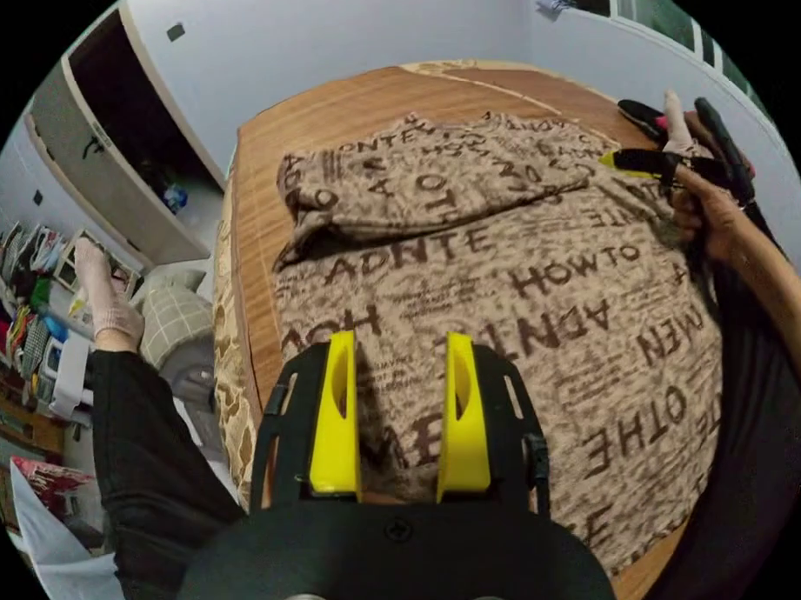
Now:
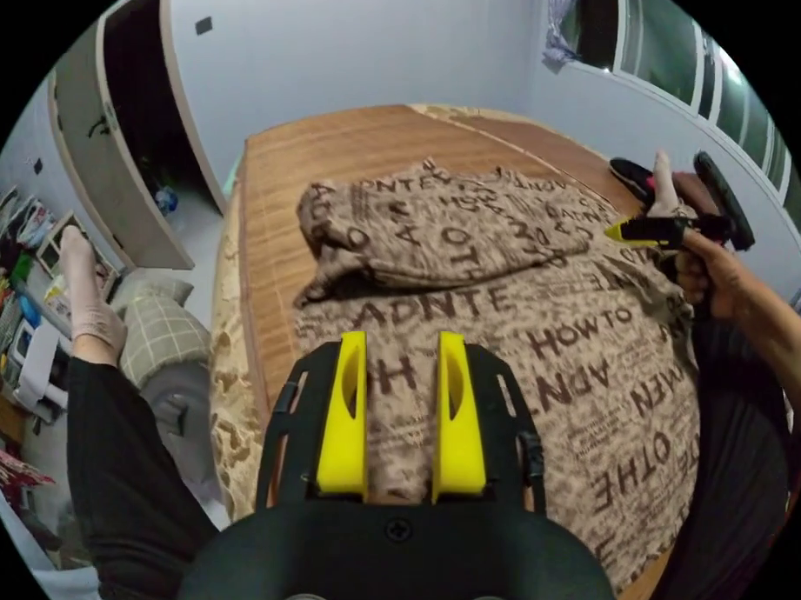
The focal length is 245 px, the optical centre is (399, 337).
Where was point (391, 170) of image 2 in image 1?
[375, 130]
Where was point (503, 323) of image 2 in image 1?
[481, 263]
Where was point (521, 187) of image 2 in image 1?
[513, 129]
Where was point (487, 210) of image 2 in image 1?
[470, 153]
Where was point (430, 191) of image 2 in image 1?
[412, 144]
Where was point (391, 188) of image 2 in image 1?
[373, 146]
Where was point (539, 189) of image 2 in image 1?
[534, 129]
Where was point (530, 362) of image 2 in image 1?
[511, 302]
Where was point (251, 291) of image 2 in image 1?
[240, 265]
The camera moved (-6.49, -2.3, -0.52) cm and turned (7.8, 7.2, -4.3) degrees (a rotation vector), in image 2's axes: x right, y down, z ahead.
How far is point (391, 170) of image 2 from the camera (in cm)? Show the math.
Match in image 1: (375, 130)
Lens distortion: too large to triangulate
Estimated depth ≈ 51.1 cm
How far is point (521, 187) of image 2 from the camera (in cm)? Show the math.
Match in image 1: (513, 129)
Lens distortion: too large to triangulate
Estimated depth ≈ 48.3 cm
